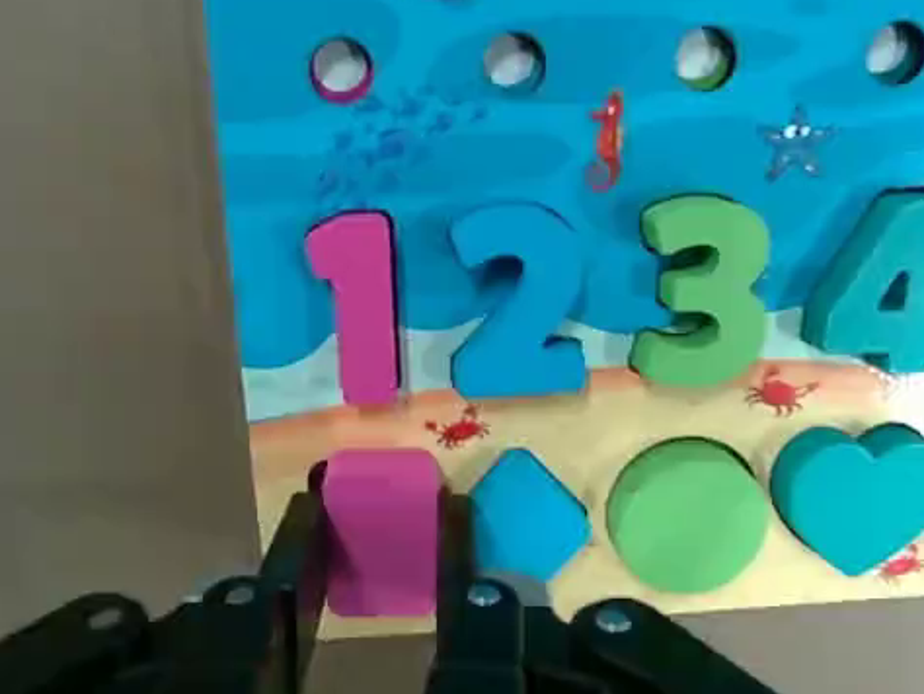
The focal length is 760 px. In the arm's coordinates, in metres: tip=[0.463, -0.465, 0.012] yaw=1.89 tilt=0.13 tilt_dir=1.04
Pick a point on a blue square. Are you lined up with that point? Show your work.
Blue square: pixel (531, 527)
Going straight down, the gripper lands at: (384, 534)
Offset right in the image ~ 0.033 m
Offset up in the image ~ -0.003 m
Image right, in the arm's axes = (cos(yaw), sin(yaw)) = (cos(1.89), sin(1.89)) = (-0.314, 0.949)
Image up, in the arm's axes = (-sin(yaw), cos(yaw)) = (-0.949, -0.314)
Move = offset right * image right + offset up * image up = 0.033 * (-0.314, 0.949) + (-0.003) * (-0.949, -0.314) = (-0.008, 0.032) m
New position = tip + move = (0.463, -0.465) + (-0.008, 0.032) = (0.455, -0.433) m
Length of the move = sqrt((-0.008)**2 + 0.032**2) = 0.033 m
Lined up (within 0.02 m)? 0.033 >= 0.02, so no
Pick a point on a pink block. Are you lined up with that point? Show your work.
Pink block: pixel (379, 494)
Going straight down, the gripper lands at: (384, 534)
Offset right in the image ~ -0.001 m
Offset up in the image ~ 0.013 m
Image right, in the arm's axes = (cos(yaw), sin(yaw)) = (cos(1.89), sin(1.89)) = (-0.314, 0.949)
Image up, in the arm's axes = (-sin(yaw), cos(yaw)) = (-0.949, -0.314)
Move = offset right * image right + offset up * image up = -0.001 * (-0.314, 0.949) + 0.013 * (-0.949, -0.314) = (-0.012, -0.005) m
New position = tip + move = (0.463, -0.465) + (-0.012, -0.005) = (0.451, -0.470) m
Length of the move = sqrt((-0.012)**2 + (-0.005)**2) = 0.013 m
Lined up (within 0.02 m)? 0.013 < 0.02, so yes
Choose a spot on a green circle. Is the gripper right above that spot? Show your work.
Green circle: pixel (687, 507)
Going straight down, the gripper lands at: (384, 534)
Offset right in the image ~ 0.067 m
Offset up in the image ~ 0.000 m
Image right, in the arm's axes = (cos(yaw), sin(yaw)) = (cos(1.89), sin(1.89)) = (-0.314, 0.949)
Image up, in the arm's axes = (-sin(yaw), cos(yaw)) = (-0.949, -0.314)
Move = offset right * image right + offset up * image up = 0.067 * (-0.314, 0.949) + 0.000 * (-0.949, -0.314) = (-0.021, 0.064) m
New position = tip + move = (0.463, -0.465) + (-0.021, 0.064) = (0.442, -0.401) m
Length of the move = sqrt((-0.021)**2 + 0.064**2) = 0.067 m
Lined up (within 0.02 m)? 0.067 >= 0.02, so no
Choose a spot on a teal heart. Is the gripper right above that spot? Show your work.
Teal heart: pixel (856, 498)
Going straight down, the gripper lands at: (384, 534)
Offset right in the image ~ 0.106 m
Offset up in the image ~ 0.001 m
Image right, in the arm's axes = (cos(yaw), sin(yaw)) = (cos(1.89), sin(1.89)) = (-0.314, 0.949)
Image up, in the arm's axes = (-sin(yaw), cos(yaw)) = (-0.949, -0.314)
Move = offset right * image right + offset up * image up = 0.106 * (-0.314, 0.949) + 0.001 * (-0.949, -0.314) = (-0.034, 0.100) m
New position = tip + move = (0.463, -0.465) + (-0.034, 0.100) = (0.429, -0.365) m
Length of the move = sqrt((-0.034)**2 + 0.100**2) = 0.106 m
Lined up (within 0.02 m)? 0.106 >= 0.02, so no
